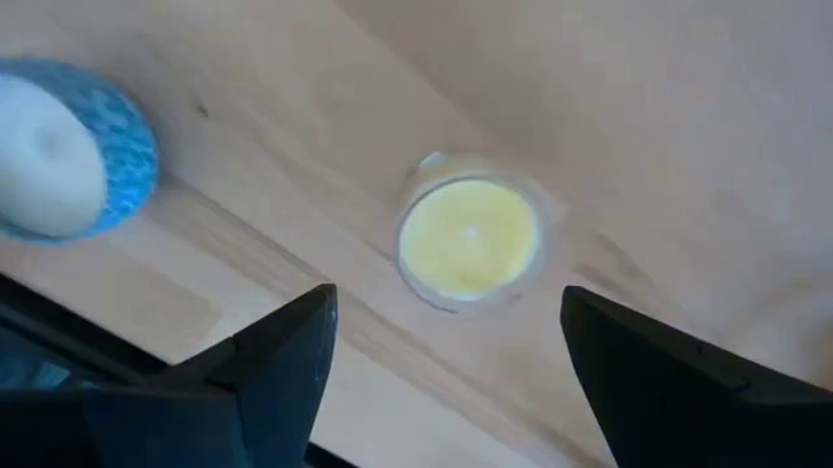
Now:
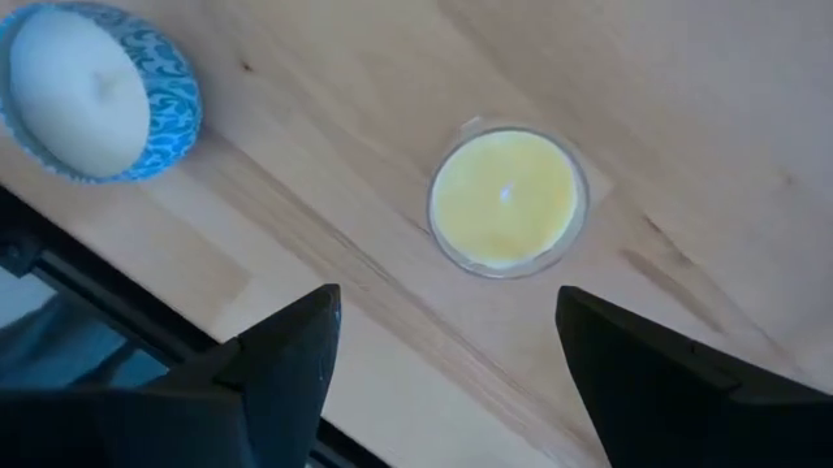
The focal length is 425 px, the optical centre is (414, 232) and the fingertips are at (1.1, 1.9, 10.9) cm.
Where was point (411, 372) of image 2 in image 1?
[385, 387]
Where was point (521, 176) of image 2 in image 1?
[484, 220]
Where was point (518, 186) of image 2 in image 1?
[482, 229]
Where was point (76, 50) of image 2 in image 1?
[14, 109]
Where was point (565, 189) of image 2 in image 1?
[526, 230]
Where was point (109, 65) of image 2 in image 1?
[55, 123]
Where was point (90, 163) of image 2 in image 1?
[43, 224]
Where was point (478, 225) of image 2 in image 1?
[445, 266]
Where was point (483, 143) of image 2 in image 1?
[448, 192]
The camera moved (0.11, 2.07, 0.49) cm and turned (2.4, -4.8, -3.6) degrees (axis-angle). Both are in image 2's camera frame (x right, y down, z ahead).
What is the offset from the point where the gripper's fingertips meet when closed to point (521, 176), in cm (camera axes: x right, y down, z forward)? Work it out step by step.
Same point in image 1: (484, 220)
Lens distortion: small
Without the rotation = (484, 220) rotated by (-2.4, 4.8, 3.6) degrees = (521, 243)
Shift in y = 243 - 176 = 67 px
Pixels from centre = 243 - 232 = 11 px
Depth = (focal length * move down - pixels from centre * move ahead) / shift = (425 * 2.07 - 11 * 0.49) / 67 = (879.75 - 5.39) / 67 = 874.36 / 67 = 13.1 cm
Right of the camera = (x - centre x) * depth / focal length = (521 - 414) * 13.1 / 425 = 3.3 cm
Down from the camera = (y - centre y) * depth / focal length = (176 - 232) * 13.1 / 425 = -1.7 cm
From the fingertips = (right, down, depth) - fingertips = (3.3, -1.7, 13.1) - (1.1, 1.9, 10.9) = (2.2, -3.6, 2.2) cm
Is that point where the fingertips would close? no
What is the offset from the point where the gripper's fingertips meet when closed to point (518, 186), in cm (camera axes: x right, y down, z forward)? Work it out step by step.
Same point in image 1: (482, 229)
Lens distortion: small
Without the rotation = (482, 229) rotated by (-2.4, 4.8, 3.6) degrees = (519, 252)
Shift in y = 252 - 186 = 66 px
Pixels from centre = 252 - 232 = 20 px
Depth = (focal length * move down - pixels from centre * move ahead) / shift = (425 * 2.07 - 20 * 0.49) / 66 = (879.75 - 9.8) / 66 = 869.95 / 66 = 13.2 cm
Right of the camera = (x - centre x) * depth / focal length = (518 - 414) * 13.2 / 425 = 3.2 cm
Down from the camera = (y - centre y) * depth / focal length = (186 - 232) * 13.2 / 425 = -1.4 cm
From the fingertips = (right, down, depth) - fingertips = (3.2, -1.4, 13.2) - (1.1, 1.9, 10.9) = (2.1, -3.3, 2.3) cm
Is that point where the fingertips would close? no
